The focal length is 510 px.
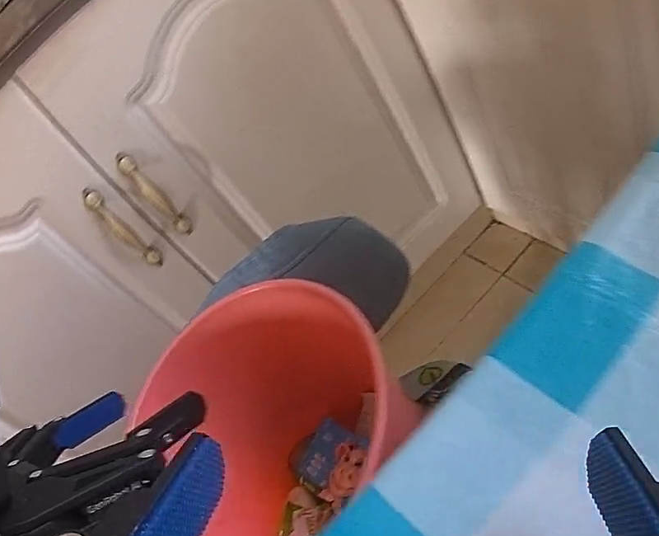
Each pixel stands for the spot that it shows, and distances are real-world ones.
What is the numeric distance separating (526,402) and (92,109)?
0.502 m

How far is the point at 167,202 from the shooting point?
0.555m

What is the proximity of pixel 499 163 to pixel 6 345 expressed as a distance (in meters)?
0.718

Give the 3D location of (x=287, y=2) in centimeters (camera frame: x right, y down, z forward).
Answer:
(-5.8, -30.8, 53.6)

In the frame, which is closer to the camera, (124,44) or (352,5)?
(124,44)

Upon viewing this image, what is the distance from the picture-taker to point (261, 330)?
39.1cm

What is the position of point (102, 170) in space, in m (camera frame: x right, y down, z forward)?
(-0.251, -0.108, 0.511)

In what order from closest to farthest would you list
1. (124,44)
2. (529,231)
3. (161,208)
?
1. (124,44)
2. (161,208)
3. (529,231)

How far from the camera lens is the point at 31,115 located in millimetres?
442

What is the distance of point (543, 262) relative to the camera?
33.12 inches

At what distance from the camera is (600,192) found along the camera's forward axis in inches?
22.42

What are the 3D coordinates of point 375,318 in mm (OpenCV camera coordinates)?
(43, 47, 474)

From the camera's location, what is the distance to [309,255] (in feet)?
1.441

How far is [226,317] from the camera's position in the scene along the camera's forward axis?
379mm

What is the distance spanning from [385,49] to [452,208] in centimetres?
30.8

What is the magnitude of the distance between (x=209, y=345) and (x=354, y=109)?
0.395 metres

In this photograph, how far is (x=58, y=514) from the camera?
0.556ft

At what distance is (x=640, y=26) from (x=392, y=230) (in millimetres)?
494

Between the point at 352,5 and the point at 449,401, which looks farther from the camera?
the point at 352,5

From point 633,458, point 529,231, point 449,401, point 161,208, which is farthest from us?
point 529,231

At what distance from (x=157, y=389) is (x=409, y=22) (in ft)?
1.769

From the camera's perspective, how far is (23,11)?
0.372m
